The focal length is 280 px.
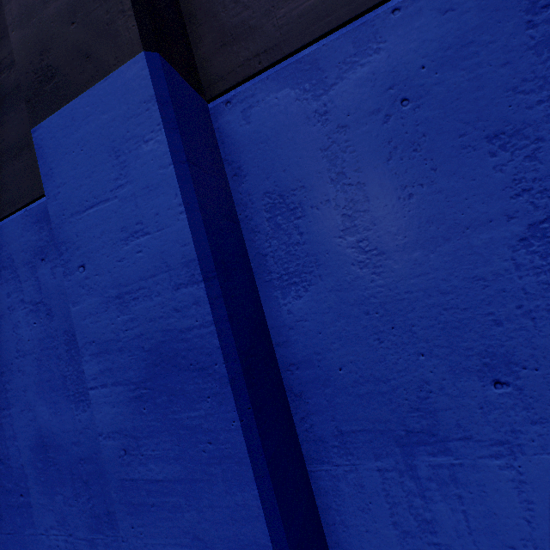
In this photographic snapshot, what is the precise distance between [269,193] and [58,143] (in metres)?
1.25

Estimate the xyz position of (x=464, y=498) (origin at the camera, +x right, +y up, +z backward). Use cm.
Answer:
(97, -114, -141)

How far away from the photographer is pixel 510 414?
1.34 m

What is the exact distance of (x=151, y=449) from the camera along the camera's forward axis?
1418 mm

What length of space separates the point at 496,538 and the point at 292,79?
269 cm

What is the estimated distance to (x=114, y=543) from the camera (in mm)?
2189

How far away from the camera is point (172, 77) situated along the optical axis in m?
1.48

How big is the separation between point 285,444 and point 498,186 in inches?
67.1

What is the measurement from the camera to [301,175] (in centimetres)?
165

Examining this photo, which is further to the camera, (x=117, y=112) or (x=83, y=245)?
(x=83, y=245)

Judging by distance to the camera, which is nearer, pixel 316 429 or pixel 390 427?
pixel 390 427

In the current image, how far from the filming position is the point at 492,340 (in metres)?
1.35

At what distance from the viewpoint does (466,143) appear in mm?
1373

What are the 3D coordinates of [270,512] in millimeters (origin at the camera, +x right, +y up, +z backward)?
(-21, -1067, -1235)

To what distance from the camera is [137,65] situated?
140 cm

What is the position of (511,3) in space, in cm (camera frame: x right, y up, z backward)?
(112, 129, -130)

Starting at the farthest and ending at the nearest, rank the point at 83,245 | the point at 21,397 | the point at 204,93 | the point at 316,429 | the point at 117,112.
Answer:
the point at 21,397
the point at 204,93
the point at 316,429
the point at 83,245
the point at 117,112

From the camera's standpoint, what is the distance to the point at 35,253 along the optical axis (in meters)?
2.42

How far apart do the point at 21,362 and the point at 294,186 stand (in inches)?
114

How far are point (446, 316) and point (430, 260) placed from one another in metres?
0.30

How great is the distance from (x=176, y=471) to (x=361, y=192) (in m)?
1.74

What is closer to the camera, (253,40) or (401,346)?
(401,346)

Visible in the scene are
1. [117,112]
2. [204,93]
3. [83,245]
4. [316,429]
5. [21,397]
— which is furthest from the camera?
[21,397]
